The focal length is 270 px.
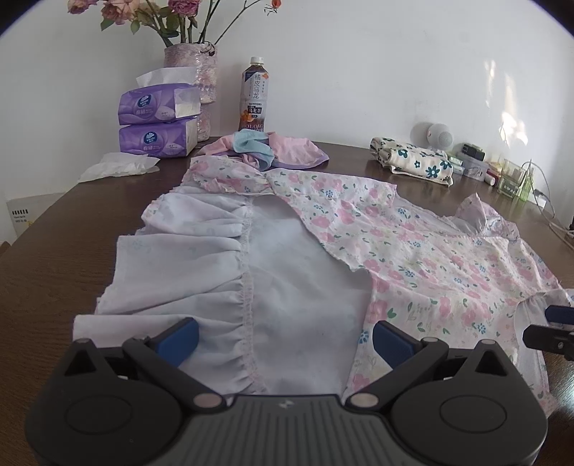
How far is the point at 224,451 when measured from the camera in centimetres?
4.3

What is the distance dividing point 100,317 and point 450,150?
0.937 meters

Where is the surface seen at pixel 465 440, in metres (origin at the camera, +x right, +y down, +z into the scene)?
(0.039, 0.039, 0.038)

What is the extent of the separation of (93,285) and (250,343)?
140mm

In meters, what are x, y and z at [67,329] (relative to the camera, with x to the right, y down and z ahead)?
(-0.153, 0.049, 0.135)

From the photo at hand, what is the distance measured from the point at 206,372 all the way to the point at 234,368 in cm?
1.5

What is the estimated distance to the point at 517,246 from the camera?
0.983ft

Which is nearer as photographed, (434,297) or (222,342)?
(222,342)

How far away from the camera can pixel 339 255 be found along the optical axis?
23.1cm

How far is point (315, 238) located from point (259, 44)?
1.890 feet

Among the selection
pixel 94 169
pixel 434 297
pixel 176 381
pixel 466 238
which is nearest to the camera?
pixel 176 381

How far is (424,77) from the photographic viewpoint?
55.8 centimetres

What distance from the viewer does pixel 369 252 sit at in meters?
0.245

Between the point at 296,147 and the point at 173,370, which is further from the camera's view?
the point at 296,147

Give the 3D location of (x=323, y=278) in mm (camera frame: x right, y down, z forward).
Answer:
(28, 15, 203)

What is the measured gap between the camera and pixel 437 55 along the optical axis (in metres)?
0.509

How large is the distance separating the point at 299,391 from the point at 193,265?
117 mm

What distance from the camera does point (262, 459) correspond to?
4.1cm

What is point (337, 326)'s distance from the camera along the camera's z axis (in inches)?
6.42

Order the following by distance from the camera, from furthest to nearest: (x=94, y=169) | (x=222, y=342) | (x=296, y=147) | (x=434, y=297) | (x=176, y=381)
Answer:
(x=296, y=147) > (x=94, y=169) > (x=434, y=297) > (x=222, y=342) > (x=176, y=381)

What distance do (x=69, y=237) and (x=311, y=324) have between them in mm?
265

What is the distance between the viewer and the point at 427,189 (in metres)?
0.448

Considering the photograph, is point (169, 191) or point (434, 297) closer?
point (434, 297)
